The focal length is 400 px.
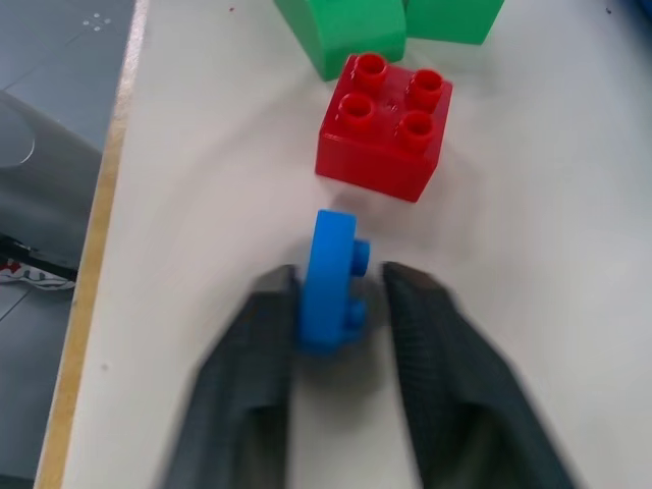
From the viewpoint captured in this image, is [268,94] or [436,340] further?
[268,94]

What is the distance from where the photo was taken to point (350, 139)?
0.10m

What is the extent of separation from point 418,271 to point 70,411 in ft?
0.29

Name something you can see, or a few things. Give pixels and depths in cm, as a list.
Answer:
- blue block [330, 280]: 8.9 cm

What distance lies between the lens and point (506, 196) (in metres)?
0.12

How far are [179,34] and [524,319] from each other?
0.465 ft

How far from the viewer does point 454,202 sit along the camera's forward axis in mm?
118

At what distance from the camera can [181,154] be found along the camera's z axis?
120 mm

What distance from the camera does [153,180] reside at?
4.57 inches

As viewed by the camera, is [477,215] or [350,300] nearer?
[350,300]

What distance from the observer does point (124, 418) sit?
9.3 centimetres

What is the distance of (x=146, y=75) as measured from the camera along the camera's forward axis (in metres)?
0.13

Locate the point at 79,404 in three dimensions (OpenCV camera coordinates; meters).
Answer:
(-0.056, 0.038, 0.094)

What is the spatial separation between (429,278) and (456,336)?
0.02 metres

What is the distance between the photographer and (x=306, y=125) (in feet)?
0.42

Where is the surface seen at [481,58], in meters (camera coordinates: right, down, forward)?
(0.057, -0.065, 0.141)

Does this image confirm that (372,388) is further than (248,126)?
No

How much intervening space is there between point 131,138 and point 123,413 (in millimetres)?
77
